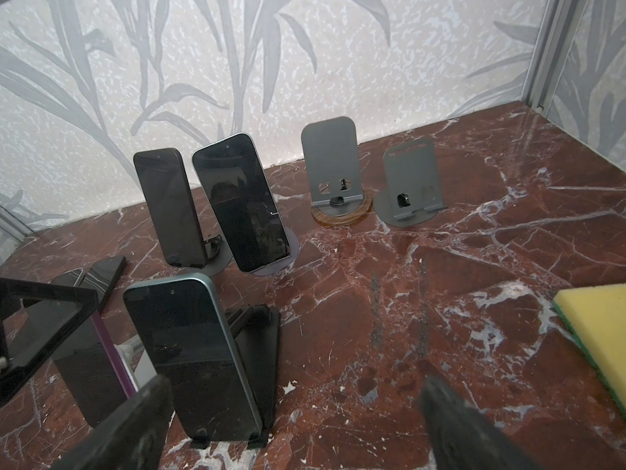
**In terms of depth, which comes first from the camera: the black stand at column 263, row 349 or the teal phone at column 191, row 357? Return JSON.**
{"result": "teal phone"}

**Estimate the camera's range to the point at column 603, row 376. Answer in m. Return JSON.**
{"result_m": 0.212}

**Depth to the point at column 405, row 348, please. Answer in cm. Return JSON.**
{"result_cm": 26.0}

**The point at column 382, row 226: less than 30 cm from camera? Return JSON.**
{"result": false}

